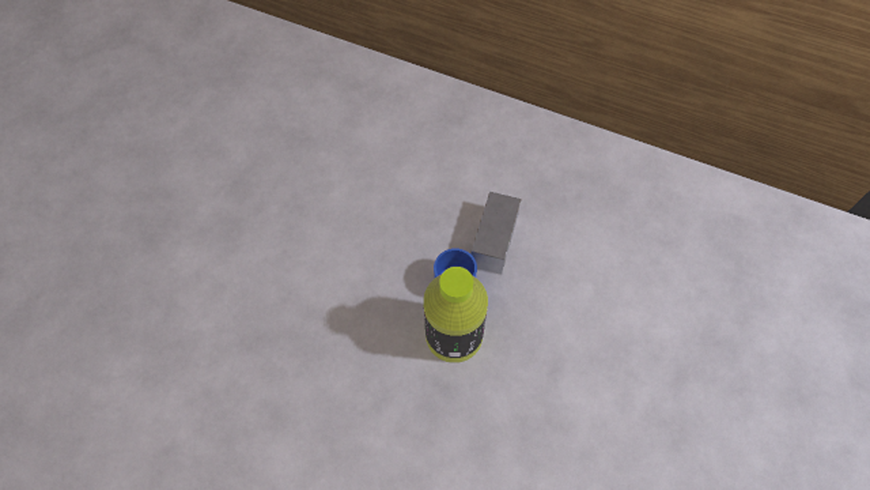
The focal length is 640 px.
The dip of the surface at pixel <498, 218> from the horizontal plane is 0°.
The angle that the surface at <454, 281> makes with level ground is 0°.
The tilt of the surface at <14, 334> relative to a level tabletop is 0°.
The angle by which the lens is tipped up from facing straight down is 29°.
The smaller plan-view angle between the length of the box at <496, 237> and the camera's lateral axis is 73°.
